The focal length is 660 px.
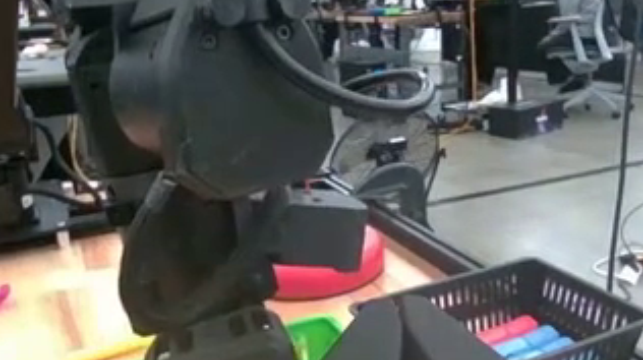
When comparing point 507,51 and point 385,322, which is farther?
point 507,51

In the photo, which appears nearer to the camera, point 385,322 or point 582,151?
point 385,322

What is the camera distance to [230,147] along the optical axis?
0.214 meters

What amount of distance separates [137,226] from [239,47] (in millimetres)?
89

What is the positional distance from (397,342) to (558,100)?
4.919m

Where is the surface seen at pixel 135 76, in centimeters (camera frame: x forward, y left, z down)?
(22.4, 6.2, -3.4)

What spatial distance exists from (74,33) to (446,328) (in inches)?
8.90

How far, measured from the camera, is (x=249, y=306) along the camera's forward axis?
255 mm

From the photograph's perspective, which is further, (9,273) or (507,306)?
(9,273)

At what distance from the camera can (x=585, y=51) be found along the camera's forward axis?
445.2 centimetres

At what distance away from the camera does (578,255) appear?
2.526m

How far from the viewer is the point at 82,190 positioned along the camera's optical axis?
0.840 meters

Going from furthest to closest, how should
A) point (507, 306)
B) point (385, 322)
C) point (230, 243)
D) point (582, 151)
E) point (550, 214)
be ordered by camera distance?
point (582, 151)
point (550, 214)
point (507, 306)
point (230, 243)
point (385, 322)

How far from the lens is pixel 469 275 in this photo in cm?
45.6

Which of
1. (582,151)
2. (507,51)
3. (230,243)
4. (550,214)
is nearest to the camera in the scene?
(230,243)

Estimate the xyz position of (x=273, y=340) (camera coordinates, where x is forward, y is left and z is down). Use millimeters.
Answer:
(244, 18, 60)

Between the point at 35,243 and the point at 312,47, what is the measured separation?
601 mm

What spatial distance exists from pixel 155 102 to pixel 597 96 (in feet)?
16.635

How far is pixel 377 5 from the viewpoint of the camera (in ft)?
15.734

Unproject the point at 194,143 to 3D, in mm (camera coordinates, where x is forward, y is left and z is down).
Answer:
(207, 39, -11)

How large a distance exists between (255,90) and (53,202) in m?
0.637

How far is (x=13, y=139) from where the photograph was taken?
0.682m

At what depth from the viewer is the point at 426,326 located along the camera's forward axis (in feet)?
0.297
